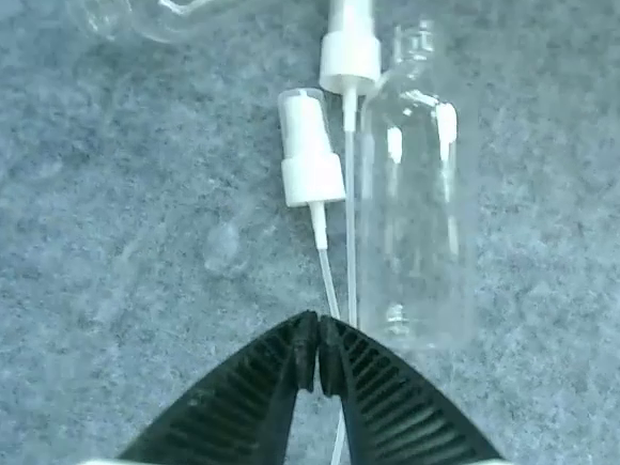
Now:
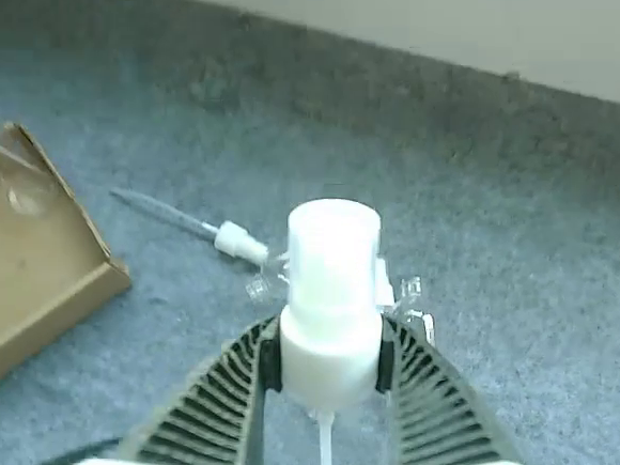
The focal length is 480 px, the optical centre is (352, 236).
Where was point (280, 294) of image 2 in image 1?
[163, 36]
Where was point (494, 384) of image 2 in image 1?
[537, 242]
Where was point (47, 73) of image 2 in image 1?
out of view
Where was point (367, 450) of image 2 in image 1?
hidden
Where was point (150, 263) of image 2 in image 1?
out of view
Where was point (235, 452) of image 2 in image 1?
on the gripper
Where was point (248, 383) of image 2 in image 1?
on the gripper
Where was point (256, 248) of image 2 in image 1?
out of view
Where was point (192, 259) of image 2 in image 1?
out of view
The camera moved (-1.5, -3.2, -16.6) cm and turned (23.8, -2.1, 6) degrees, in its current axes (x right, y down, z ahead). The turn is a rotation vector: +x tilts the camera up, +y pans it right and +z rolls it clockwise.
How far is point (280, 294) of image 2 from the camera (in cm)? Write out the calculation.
Same point in image 1: (163, 36)
Lens distortion: small
Without the rotation = (163, 36) rotated by (-23.8, 2.1, -6) degrees = (187, 265)
Disparity in x = 187 - 280 = -93 px
Pixels from centre = 187 - 352 = -165 px
Depth = (focal length · move right - pixels from centre · move ahead) / disparity = (480 · (-1.5) - (-165) · (-16.6)) / (-93) = (-720 - 2739) / (-93) = -3459 / (-93) = 37.2 cm
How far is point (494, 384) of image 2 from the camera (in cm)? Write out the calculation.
Same point in image 1: (537, 242)
Lens distortion: small
Without the rotation = (537, 242) rotated by (-23.8, 2.1, -6) degrees = (586, 433)
Disparity in x = 586 - 494 = 92 px
Pixels from centre = 586 - 352 = 234 px
Depth = (focal length · move right - pixels from centre · move ahead) / disparity = (480 · (-1.5) - 234 · (-16.6)) / 92 = (-720 - (-3884.4)) / 92 = 3164.4 / 92 = 34.4 cm
